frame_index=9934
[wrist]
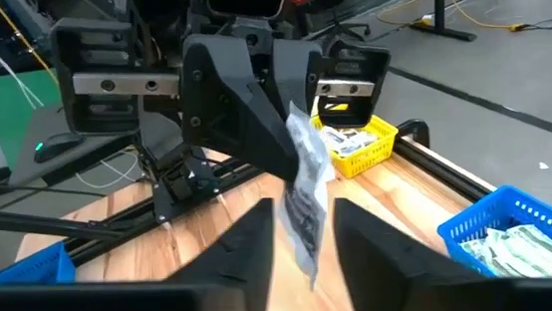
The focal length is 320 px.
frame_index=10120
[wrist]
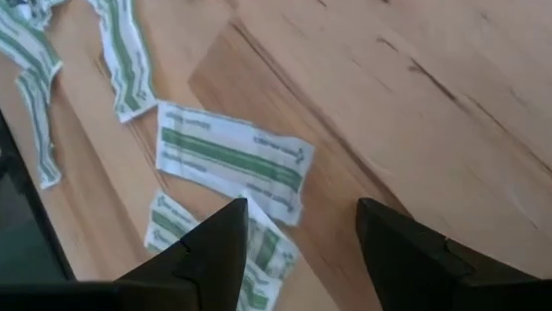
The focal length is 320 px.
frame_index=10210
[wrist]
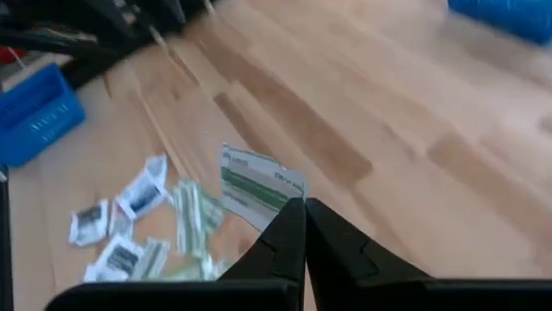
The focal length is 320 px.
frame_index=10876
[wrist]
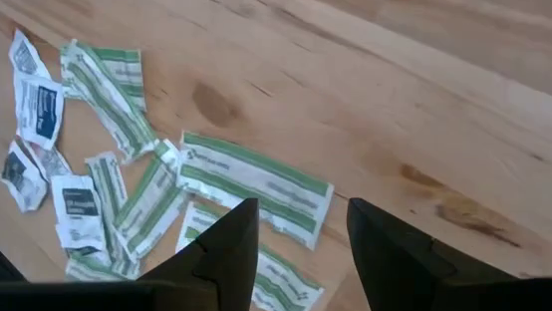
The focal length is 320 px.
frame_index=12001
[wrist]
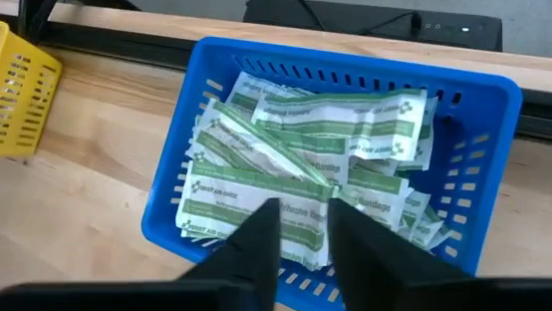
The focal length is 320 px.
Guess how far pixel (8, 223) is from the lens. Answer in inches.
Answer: 11.7 inches
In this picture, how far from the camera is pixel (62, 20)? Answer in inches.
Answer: 11.5 inches
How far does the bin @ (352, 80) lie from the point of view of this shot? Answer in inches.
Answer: 6.1 inches
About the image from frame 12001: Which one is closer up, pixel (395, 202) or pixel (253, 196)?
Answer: pixel (395, 202)
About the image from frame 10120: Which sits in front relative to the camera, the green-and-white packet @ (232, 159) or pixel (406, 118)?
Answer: pixel (406, 118)
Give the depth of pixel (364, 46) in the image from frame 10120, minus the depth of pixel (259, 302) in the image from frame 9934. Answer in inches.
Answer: 1.2 inches
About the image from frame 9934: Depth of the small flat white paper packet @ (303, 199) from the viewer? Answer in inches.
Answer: 4.6 inches
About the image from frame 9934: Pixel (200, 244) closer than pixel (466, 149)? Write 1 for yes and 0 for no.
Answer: 1
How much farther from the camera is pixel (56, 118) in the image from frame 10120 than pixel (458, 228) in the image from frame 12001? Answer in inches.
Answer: 3.6 inches
